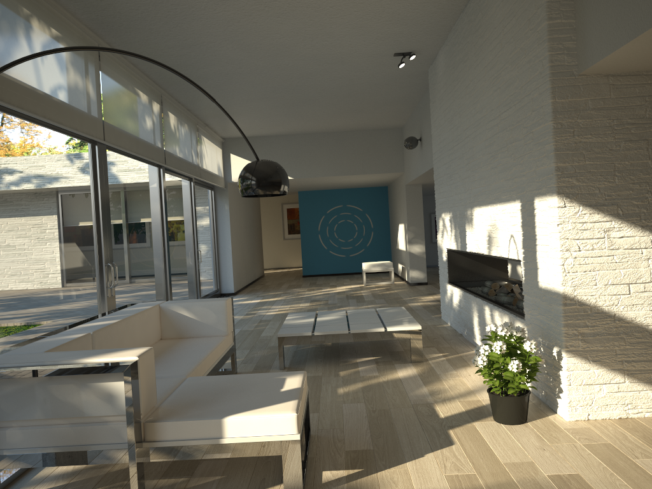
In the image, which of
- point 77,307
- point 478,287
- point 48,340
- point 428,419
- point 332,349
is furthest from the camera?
point 478,287

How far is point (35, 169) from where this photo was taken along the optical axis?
13.4 ft

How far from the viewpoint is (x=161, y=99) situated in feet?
23.7

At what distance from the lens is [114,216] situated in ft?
18.1

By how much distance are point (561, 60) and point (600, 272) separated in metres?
1.22

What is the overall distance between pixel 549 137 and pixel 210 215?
26.9 feet

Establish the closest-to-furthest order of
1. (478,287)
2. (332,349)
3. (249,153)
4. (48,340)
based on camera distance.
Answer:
(48,340)
(332,349)
(478,287)
(249,153)

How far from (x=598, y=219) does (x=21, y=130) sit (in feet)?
12.4

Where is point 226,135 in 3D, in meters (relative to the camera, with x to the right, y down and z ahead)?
(-1.88, -1.91, 10.65)

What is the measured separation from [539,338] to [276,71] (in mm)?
4423

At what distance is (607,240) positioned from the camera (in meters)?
3.18

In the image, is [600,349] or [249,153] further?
[249,153]

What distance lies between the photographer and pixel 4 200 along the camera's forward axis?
368 cm

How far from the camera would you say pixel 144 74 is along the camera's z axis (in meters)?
6.42

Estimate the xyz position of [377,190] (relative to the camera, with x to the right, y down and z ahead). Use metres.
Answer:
(1.32, -1.20, 14.33)

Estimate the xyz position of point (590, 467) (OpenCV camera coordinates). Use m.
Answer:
(1.22, 1.06, 2.61)

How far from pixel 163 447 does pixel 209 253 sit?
8052 mm

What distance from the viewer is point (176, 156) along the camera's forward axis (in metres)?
7.62

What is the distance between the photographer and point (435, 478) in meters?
2.58

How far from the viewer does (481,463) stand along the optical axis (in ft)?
8.90

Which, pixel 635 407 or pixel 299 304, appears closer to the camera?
pixel 635 407

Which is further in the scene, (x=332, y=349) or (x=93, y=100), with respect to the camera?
(x=332, y=349)

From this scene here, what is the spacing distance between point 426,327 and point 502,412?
319 cm
